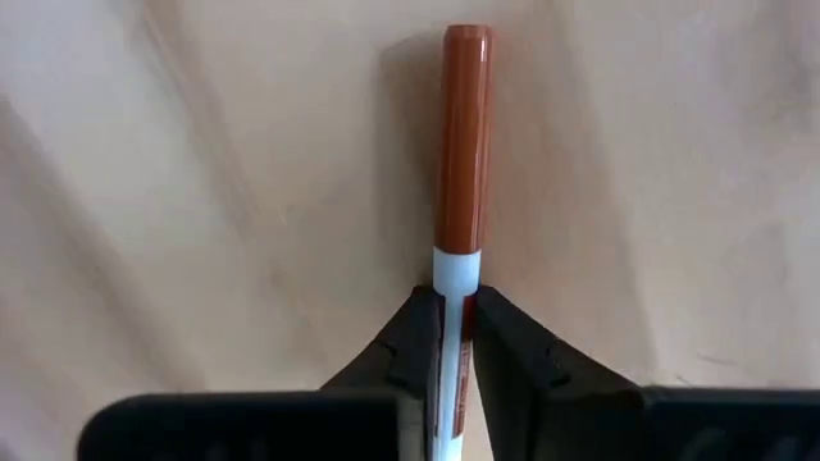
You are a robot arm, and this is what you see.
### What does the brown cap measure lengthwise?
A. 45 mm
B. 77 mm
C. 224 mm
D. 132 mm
A

